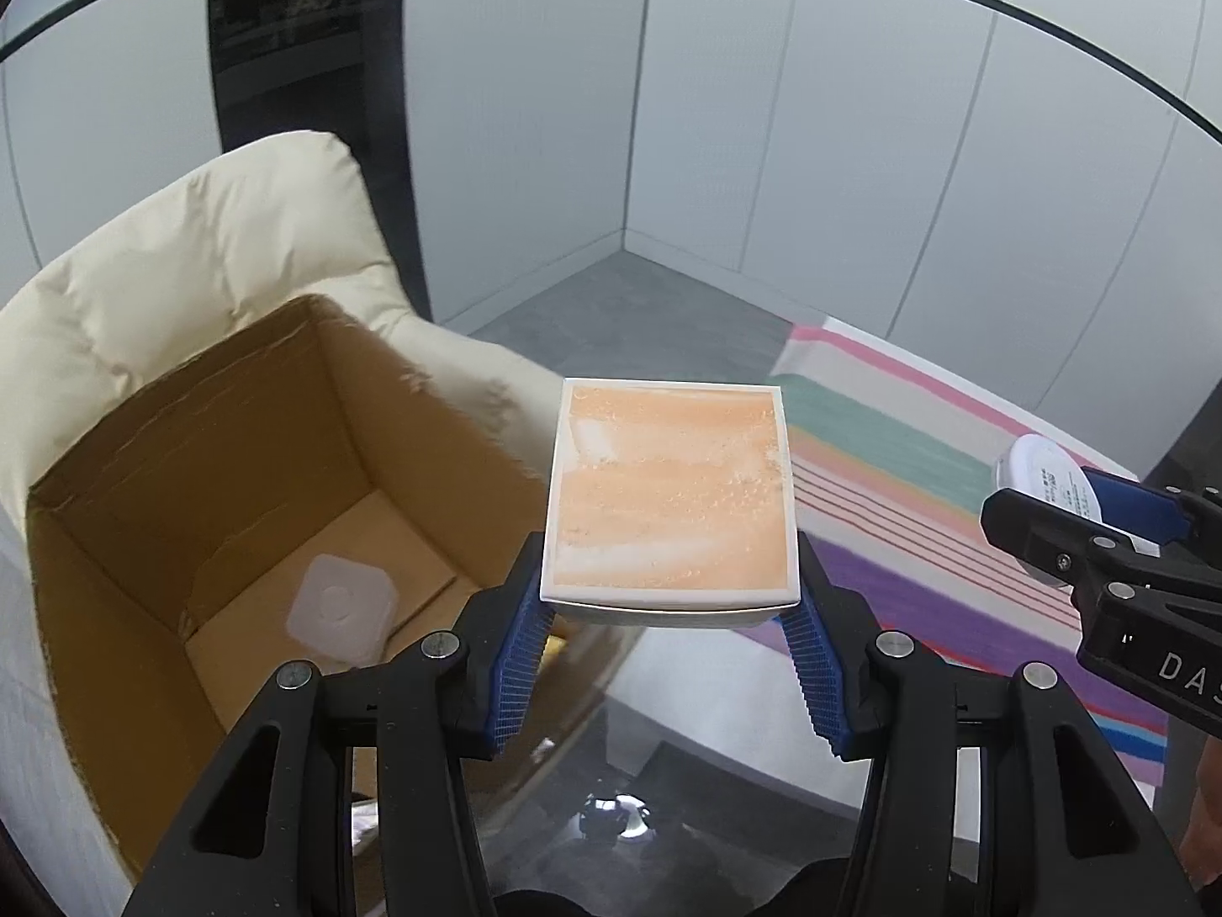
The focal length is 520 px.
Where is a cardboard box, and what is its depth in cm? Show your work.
Location: (673, 520)
Edges: (550, 499), (794, 509)
Size in pixels = sqrt((794 - 550)^2 + (509 - 499)^2) = 244 px
Physical size: about 4.8 cm
Distance = focal length * physical size / size in pixels = 520 * 4.8 / 244 = 10.2 cm
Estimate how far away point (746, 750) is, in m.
0.286
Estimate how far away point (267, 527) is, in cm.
34.1
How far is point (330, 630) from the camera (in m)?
0.307
